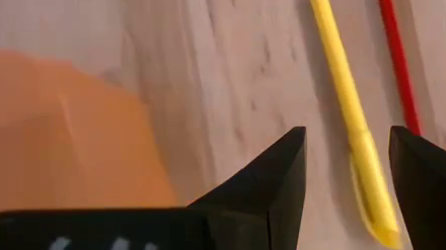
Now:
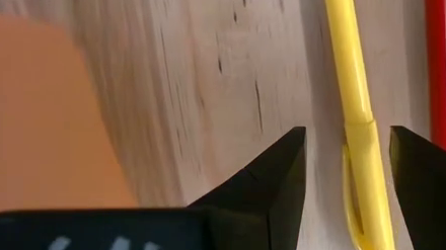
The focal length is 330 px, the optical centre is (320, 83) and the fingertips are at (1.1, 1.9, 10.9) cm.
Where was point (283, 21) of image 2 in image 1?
[296, 68]
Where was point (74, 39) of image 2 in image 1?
[139, 97]
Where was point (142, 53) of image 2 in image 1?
[192, 104]
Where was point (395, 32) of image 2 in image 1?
[374, 70]
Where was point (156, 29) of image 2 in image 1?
[204, 86]
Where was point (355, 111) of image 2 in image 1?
[355, 123]
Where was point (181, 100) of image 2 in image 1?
[224, 136]
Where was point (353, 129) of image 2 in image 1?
[354, 137]
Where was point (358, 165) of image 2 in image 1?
[362, 166]
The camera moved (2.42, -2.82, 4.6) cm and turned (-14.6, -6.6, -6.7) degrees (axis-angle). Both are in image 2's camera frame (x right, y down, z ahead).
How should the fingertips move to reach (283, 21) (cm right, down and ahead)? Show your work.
Match in image 1: (296, 68)
Lens distortion: small
Corrected for the turn = (296, 68) rotated by (14.6, 6.6, 6.7) degrees = (341, -20)
Disparity in x = 341 − 283 = 58 px
Pixels from centre = 341 − 320 = 21 px
Depth = (focal length × move right − pixels from centre × move ahead) ÷ disparity = (330 × 2.42 − 21 × 4.6) ÷ 58 = (798.6 − 96.6) ÷ 58 = 702 ÷ 58 = 12.1 cm
Right of the camera = (x − centre x) × depth ÷ focal length = (283 − 320) × 12.1 ÷ 330 = -1.4 cm
Down from the camera = (y − centre y) × depth ÷ focal length = (21 − 83) × 12.1 ÷ 330 = -2.3 cm
Offset = (right, down, depth) − fingertips = (-1.4, -2.3, 12.1) − (1.1, 1.9, 10.9) = (-2.5, -4.2, 1.2) cm
Between the fingers? no
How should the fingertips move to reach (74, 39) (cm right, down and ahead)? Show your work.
Match in image 1: (139, 97)
Lens distortion: small
Corrected for the turn = (139, 97) rotated by (14.6, 6.6, 6.7) degrees = (186, -5)
Disparity in x = 186 − 74 = 112 px
Pixels from centre = 186 − 320 = -134 px
Depth = (focal length × move right − pixels from centre × move ahead) ÷ disparity = (330 × 2.42 − (-134) × 4.6) ÷ 112 = (798.6 − (-616.4)) ÷ 112 = 1415 ÷ 112 = 12.6 cm
Right of the camera = (x − centre x) × depth ÷ focal length = (74 − 320) × 12.6 ÷ 330 = -9.4 cm
Down from the camera = (y − centre y) × depth ÷ focal length = (39 − 83) × 12.6 ÷ 330 = -1.7 cm
Offset = (right, down, depth) − fingertips = (-9.4, -1.7, 12.6) − (1.1, 1.9, 10.9) = (-10.5, -3.6, 1.7) cm
Between the fingers? no
